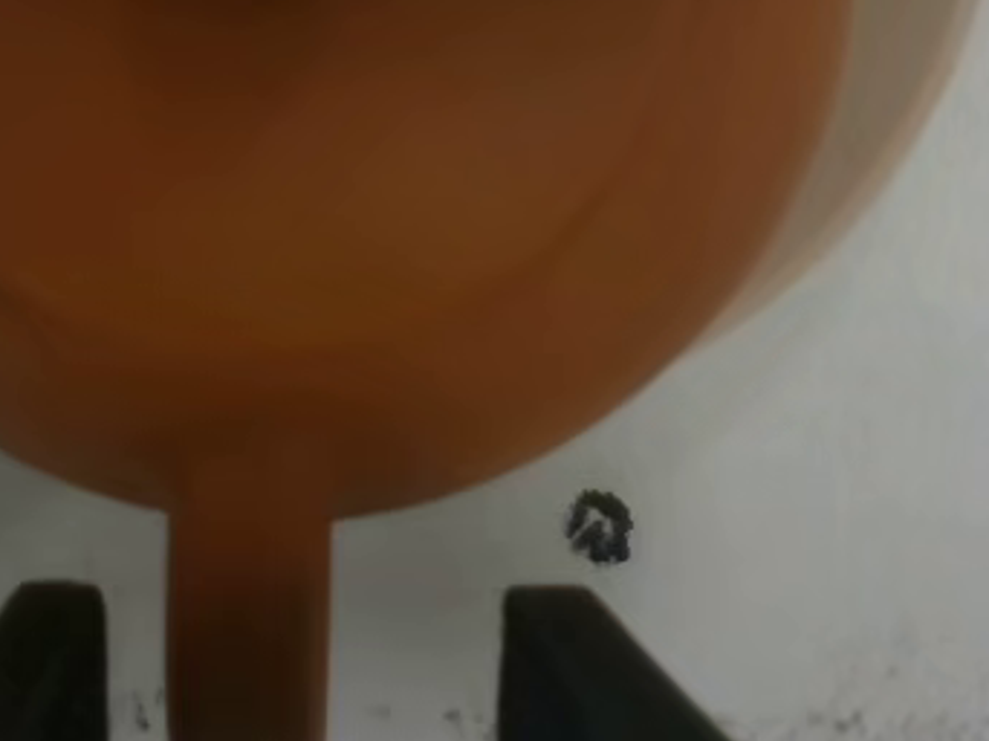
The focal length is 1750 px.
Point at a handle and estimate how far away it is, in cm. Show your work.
Pixel: (247, 534)
Endpoints: (169, 646), (325, 646)
Span in pixels = 325 − 169 = 156 px
Actual span ≈ 1.2 cm
Depth = focal length × actual span ÷ span in pixels = 1750 × 1.2 ÷ 156 = 13.5 cm
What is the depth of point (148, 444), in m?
0.124
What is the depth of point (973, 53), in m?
0.167
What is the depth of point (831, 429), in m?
0.175
